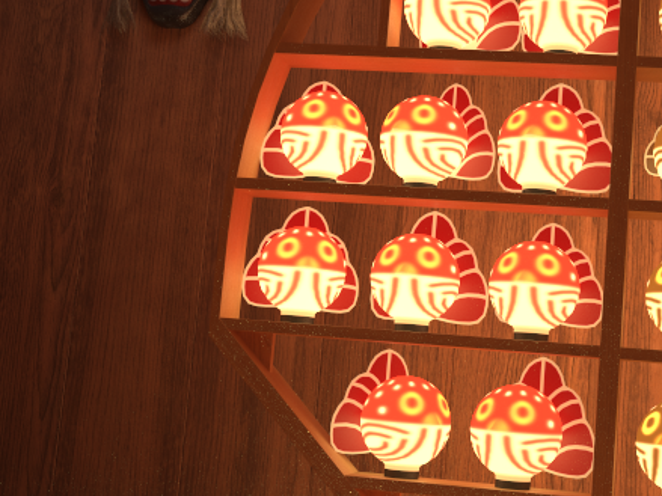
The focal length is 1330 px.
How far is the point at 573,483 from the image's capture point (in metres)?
2.55

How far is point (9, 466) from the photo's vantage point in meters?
2.82

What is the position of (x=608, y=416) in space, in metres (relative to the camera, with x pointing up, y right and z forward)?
(-0.25, 0.41, 1.94)

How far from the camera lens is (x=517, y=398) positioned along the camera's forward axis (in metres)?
1.98

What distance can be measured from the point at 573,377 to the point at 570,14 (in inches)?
32.9

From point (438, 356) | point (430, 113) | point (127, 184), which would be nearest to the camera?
point (430, 113)

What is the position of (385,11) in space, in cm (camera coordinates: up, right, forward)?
(37, 9, 208)

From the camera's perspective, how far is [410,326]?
2050 mm

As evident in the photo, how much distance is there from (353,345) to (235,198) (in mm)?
650

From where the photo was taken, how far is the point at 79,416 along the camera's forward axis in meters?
2.79

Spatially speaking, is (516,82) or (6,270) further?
(6,270)

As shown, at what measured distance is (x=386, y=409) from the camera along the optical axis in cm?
201

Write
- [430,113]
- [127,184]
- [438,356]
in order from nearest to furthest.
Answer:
[430,113] → [438,356] → [127,184]

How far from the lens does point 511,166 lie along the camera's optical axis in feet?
6.65

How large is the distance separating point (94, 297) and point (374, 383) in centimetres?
90

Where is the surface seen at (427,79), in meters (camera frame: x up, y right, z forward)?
(0.34, 0.20, 2.70)

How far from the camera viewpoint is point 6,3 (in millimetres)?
2936

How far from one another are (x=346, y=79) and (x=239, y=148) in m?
0.68

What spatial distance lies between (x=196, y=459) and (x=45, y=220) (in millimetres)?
597

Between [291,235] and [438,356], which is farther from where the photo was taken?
[438,356]

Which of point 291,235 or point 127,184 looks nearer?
point 291,235

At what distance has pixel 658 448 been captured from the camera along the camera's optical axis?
1.92m

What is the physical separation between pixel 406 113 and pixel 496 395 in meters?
0.45
